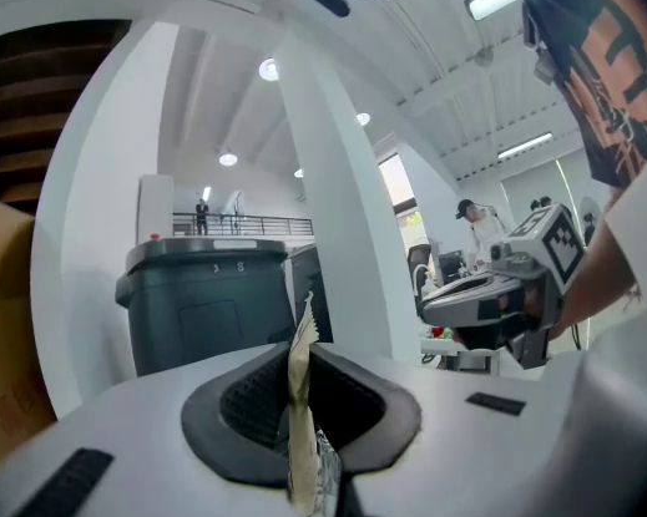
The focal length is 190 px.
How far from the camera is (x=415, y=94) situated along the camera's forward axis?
1.48m

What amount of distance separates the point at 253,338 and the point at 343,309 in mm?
304

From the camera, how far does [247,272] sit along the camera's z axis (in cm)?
53.3

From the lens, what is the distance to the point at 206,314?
0.42 meters

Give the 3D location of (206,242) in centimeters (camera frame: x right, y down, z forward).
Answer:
(-30.0, -4.1, 42.5)

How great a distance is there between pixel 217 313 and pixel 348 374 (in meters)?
0.48

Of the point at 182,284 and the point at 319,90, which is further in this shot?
the point at 319,90

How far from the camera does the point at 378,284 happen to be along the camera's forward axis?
0.54 meters

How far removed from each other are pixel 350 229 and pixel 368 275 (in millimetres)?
157

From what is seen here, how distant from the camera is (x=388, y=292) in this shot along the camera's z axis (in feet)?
1.78

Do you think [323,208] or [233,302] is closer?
[233,302]

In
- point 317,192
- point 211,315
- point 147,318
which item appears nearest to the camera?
point 147,318

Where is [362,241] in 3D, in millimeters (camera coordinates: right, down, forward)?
(118, -53, 573)

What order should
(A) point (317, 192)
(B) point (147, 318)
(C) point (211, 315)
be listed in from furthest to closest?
(A) point (317, 192) > (C) point (211, 315) > (B) point (147, 318)

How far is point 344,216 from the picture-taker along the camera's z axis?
620mm

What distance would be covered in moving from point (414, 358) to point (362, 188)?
597 mm

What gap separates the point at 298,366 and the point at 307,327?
22mm

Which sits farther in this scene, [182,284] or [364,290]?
[364,290]

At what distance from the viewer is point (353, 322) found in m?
0.60

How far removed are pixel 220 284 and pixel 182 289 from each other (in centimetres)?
10.1

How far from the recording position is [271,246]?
1.885ft

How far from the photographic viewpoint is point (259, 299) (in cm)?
55.5

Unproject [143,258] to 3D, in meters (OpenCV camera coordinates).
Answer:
(-0.432, 0.004, 0.336)
